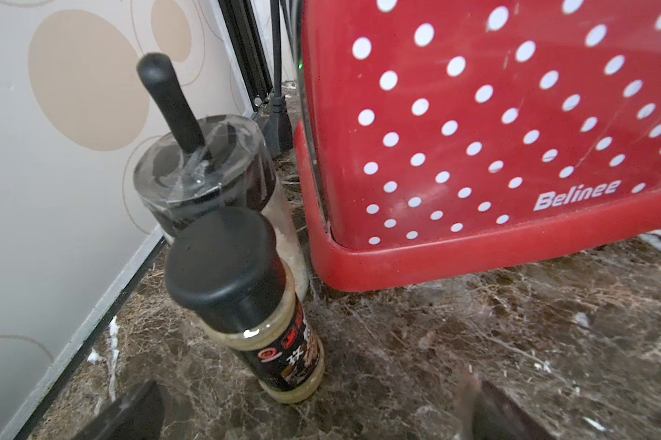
1. Up or down in the image to point at the small spice bottle near (x=228, y=277)?
1: up
2: down
1
2. How far is the small spice bottle near (x=228, y=277) displaced sideways from the gripper fingers?
1: left by 1 in
2: right by 1 in
1
3. Where along the depth axis is the small spice bottle near (x=228, y=277), counting from the camera?
1: 4 in
2: 9 in
3: 6 in
4: 3 in
1
